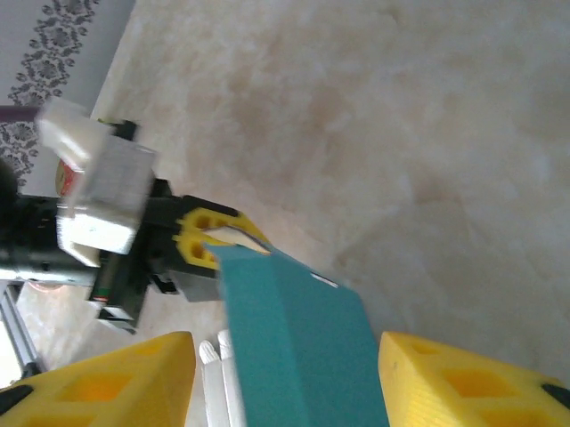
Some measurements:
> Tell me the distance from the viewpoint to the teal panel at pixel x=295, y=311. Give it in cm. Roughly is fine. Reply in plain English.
That's 16 cm.
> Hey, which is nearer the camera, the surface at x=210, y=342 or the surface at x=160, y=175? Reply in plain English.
The surface at x=210, y=342 is nearer.
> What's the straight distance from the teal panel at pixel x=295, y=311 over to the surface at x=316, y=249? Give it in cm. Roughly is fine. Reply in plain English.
About 14 cm.
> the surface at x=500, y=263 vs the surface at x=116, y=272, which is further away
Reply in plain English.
My answer is the surface at x=500, y=263.
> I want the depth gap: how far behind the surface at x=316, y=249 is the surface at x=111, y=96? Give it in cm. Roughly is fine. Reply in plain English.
Estimated 29 cm.
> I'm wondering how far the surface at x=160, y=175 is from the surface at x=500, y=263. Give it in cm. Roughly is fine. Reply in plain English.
Roughly 39 cm.
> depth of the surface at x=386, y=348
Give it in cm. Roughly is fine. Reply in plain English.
Roughly 9 cm.
